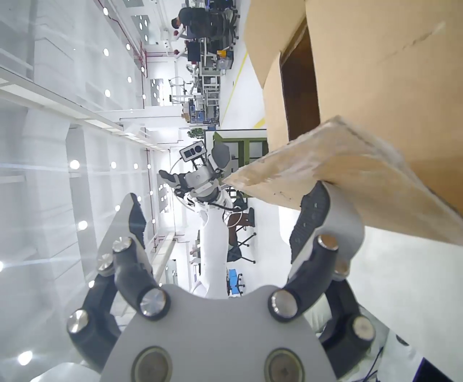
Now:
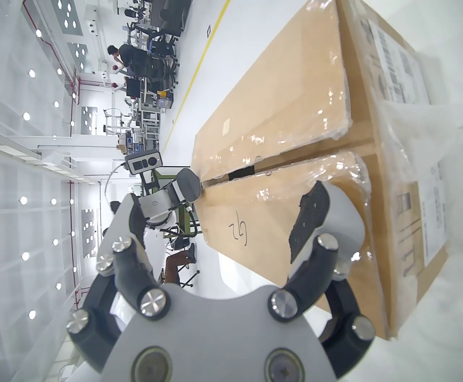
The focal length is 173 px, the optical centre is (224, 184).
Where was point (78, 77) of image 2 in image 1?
[144, 50]
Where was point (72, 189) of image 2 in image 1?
[148, 155]
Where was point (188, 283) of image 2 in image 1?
[245, 243]
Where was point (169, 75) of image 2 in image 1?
[228, 30]
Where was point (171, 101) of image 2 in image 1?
[232, 60]
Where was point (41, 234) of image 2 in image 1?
[129, 191]
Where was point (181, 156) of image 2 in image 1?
[241, 120]
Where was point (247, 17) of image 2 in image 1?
out of view
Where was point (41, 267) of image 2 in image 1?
hidden
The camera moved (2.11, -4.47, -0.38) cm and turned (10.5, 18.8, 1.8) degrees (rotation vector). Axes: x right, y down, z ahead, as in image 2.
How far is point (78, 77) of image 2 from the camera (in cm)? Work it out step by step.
Match in image 1: (144, 50)
Lens distortion: too large to triangulate
Estimated depth ≈ 547.5 cm
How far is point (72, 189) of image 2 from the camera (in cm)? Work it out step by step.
Match in image 1: (148, 155)
Lens distortion: too large to triangulate
Estimated depth ≈ 619.8 cm
